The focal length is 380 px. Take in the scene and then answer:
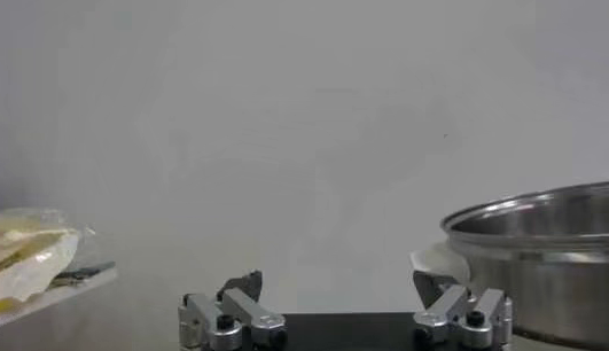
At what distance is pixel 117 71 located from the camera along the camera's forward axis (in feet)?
2.276

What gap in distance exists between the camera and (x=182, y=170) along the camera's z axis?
2.248 ft

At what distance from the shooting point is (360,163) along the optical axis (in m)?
0.651

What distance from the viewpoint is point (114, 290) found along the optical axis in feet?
2.312

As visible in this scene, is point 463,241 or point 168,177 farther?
point 168,177

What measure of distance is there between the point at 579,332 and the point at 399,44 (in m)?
0.523

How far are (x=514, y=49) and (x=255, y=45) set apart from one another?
43.9 cm

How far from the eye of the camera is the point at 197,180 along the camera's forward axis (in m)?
0.683

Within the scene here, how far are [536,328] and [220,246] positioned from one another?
53.2cm

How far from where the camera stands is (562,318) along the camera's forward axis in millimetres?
238

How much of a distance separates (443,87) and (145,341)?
70.7 cm

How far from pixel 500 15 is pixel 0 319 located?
80.7 cm

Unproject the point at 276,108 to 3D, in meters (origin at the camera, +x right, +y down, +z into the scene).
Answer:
(-0.048, -0.117, 0.666)

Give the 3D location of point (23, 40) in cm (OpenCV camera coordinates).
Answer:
(-51.2, -24.5, 70.9)

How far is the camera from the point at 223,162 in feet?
2.222

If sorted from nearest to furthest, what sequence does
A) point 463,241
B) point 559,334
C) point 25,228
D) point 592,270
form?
point 592,270
point 559,334
point 463,241
point 25,228

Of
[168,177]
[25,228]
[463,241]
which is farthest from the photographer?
[168,177]

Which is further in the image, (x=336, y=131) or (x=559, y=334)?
(x=336, y=131)

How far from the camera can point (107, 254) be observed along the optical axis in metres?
0.702

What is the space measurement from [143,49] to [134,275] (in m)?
0.411

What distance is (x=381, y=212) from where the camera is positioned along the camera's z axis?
0.650 metres

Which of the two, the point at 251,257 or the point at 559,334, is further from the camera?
the point at 251,257

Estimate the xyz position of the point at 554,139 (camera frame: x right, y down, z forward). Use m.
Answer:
(0.418, -0.061, 0.613)
